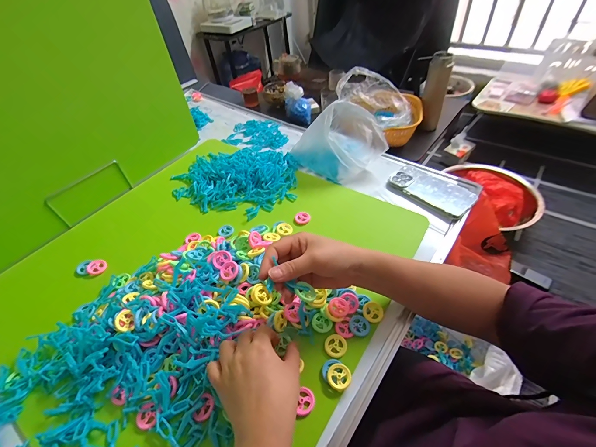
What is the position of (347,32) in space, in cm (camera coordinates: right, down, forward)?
(25.1, -97.5, 146.6)

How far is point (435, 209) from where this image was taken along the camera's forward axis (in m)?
0.555

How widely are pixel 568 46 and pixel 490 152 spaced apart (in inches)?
19.96

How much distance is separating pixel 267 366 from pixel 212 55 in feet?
5.569

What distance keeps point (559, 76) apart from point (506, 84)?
8.10 inches

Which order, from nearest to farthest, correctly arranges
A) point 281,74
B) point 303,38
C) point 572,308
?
point 572,308 → point 281,74 → point 303,38

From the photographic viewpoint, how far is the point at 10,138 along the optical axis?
0.583 meters

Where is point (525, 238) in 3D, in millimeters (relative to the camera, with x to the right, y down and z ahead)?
(825, 53, 1042)

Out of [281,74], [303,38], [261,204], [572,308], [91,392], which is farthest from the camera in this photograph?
[303,38]

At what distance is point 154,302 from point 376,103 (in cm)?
81.8

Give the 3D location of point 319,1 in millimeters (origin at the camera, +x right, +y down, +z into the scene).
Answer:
(126, -1317, 1704)

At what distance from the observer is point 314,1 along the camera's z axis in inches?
70.67

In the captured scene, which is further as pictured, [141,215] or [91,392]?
[141,215]

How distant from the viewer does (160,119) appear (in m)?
0.688

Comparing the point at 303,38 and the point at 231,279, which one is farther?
the point at 303,38

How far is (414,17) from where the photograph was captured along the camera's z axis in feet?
4.072

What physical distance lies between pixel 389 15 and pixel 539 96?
2.392ft

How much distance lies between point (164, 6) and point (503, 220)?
1.666 meters

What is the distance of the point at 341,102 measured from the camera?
0.593m

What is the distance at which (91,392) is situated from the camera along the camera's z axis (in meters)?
0.359

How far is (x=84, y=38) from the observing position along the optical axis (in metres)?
0.577

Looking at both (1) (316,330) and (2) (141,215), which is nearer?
(1) (316,330)

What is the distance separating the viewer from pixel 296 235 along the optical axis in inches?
14.67
